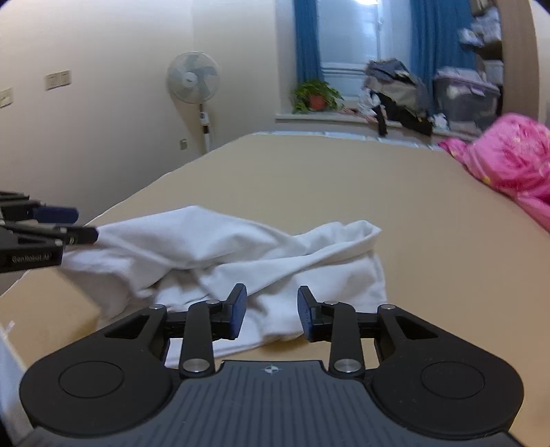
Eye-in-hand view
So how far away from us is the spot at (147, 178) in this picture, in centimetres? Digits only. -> 177.4
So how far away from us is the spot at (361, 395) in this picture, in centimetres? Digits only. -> 4.7
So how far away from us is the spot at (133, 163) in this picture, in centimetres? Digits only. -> 161.7
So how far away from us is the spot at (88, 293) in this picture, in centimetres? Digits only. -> 28.6
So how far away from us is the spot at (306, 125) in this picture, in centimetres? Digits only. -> 195.3
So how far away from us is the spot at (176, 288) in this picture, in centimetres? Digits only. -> 37.0
